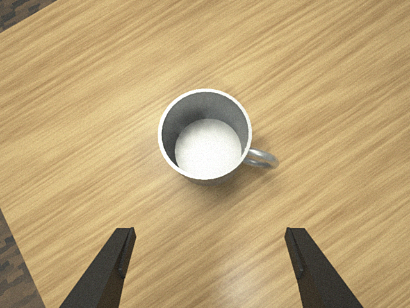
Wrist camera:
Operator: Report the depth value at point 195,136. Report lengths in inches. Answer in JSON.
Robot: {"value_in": 12.9}
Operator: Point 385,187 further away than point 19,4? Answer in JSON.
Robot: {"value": false}
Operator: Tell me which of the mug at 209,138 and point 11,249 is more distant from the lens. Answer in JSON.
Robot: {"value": "point 11,249"}
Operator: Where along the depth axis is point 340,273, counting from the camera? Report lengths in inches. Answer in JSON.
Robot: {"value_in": 11.5}
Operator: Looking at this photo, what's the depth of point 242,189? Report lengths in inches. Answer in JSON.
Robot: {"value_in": 12.4}
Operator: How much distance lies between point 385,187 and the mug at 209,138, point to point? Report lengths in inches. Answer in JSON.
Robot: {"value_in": 8.7}
